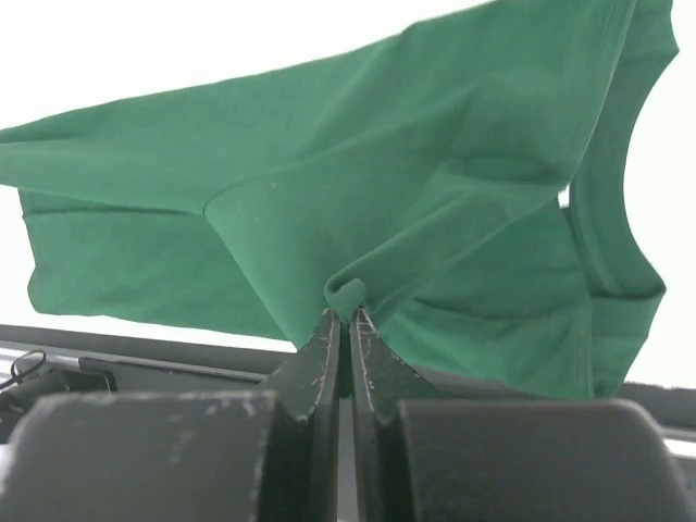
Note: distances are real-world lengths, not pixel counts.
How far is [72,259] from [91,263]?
3.7cm

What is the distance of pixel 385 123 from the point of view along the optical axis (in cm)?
25.0

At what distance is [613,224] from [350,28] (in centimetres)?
21.2

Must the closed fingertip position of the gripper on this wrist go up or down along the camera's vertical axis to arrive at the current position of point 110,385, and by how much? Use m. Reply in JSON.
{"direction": "down", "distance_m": 0.123}

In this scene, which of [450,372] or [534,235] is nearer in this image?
[534,235]

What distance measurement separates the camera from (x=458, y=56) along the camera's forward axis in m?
0.23

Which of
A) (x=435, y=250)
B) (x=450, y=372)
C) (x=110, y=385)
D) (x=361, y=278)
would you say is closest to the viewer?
(x=361, y=278)

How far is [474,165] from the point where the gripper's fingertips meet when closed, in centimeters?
13.1

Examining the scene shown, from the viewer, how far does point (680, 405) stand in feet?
0.84

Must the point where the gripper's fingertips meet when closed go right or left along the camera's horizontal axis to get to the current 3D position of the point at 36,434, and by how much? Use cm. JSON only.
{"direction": "left", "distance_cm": 2.2}

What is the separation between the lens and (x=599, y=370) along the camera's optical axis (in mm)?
253

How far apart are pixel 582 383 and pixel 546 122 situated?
14.8 cm

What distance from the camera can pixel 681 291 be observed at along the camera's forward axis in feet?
0.79

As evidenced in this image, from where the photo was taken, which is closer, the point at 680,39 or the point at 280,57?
the point at 680,39

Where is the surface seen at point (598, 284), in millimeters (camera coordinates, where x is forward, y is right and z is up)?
(246, 146, -10)

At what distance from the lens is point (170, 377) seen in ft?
1.47

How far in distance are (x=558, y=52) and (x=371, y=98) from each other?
0.10m

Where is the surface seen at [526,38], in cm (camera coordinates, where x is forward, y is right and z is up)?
(21.5, 9.1, 11.7)

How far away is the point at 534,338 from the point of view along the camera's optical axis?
25.6cm

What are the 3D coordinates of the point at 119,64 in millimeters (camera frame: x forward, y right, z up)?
(394, -216, 190)

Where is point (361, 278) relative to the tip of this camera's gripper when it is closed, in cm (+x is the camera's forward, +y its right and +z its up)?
(0.3, 0.6, 1.3)

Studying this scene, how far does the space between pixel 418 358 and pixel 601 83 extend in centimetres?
19.5

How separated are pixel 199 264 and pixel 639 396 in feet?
1.19

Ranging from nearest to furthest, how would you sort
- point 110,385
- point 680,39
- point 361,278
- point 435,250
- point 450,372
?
1. point 361,278
2. point 435,250
3. point 680,39
4. point 450,372
5. point 110,385

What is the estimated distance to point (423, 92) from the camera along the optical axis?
240mm

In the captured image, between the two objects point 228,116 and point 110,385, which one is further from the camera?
point 110,385

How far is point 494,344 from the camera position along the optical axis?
0.27 meters
